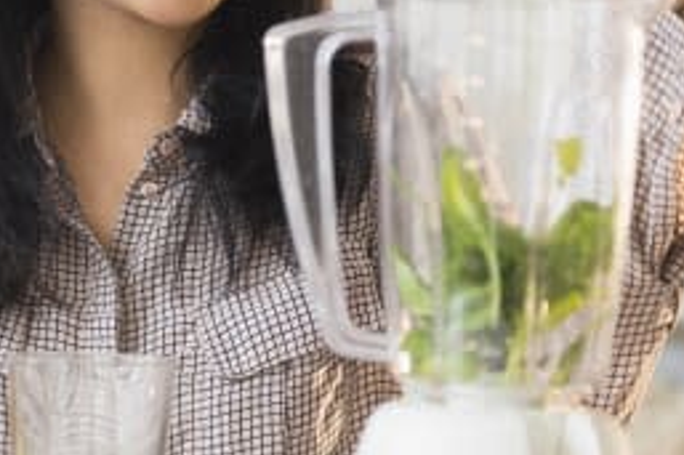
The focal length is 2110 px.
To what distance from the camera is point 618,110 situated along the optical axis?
41.9 inches

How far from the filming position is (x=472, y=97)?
3.48ft

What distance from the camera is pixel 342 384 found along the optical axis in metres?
1.61

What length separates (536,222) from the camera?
1.05 metres

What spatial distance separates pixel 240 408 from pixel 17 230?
0.71ft

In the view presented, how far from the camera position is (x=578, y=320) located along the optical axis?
3.42ft

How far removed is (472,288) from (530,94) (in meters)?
0.10

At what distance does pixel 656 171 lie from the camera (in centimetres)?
136

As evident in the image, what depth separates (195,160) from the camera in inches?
63.8

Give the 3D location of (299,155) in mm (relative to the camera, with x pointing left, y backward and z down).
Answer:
(23, -1155, -39)

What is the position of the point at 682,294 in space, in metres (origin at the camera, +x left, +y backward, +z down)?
(-0.23, -1.44, 0.04)

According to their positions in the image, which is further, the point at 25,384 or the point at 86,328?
the point at 86,328

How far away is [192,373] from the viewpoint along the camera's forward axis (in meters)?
1.55

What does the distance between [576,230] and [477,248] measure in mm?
50

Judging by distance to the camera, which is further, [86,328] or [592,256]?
[86,328]

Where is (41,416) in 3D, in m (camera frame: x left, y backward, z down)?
(0.14, -1.01, 0.09)

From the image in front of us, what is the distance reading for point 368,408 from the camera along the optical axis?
1.63 m

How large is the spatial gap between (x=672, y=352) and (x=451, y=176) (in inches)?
92.8

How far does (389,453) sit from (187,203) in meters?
0.62

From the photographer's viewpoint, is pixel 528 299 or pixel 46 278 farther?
pixel 46 278
